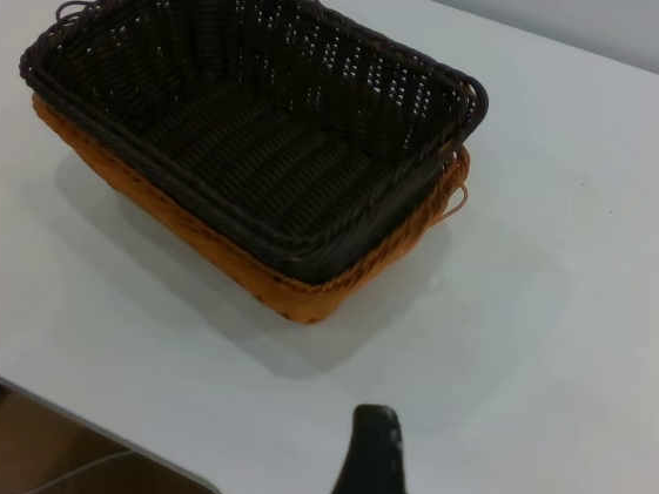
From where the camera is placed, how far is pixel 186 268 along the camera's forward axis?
0.564m

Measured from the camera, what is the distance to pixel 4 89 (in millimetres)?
666

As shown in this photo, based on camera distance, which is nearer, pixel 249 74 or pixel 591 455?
pixel 591 455

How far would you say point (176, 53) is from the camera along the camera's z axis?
0.633m

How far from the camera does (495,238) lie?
1.964 ft

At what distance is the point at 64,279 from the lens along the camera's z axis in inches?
21.72

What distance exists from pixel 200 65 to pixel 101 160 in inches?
7.21

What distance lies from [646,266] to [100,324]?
434 mm

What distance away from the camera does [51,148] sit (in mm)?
628

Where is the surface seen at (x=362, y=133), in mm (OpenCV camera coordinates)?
(27, -95, 600)

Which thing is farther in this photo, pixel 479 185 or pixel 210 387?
pixel 479 185

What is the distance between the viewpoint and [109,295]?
54.6cm

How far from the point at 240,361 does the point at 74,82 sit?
0.259m

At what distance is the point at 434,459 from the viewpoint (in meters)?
0.486

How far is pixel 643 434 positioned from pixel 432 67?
0.298 metres

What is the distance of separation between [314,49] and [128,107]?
16.9 cm

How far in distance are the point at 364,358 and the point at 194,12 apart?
333 millimetres

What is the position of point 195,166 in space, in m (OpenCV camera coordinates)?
(-0.113, -0.068, 0.599)

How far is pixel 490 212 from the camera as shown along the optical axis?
0.614m

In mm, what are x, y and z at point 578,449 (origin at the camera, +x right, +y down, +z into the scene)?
(170, 139, 497)
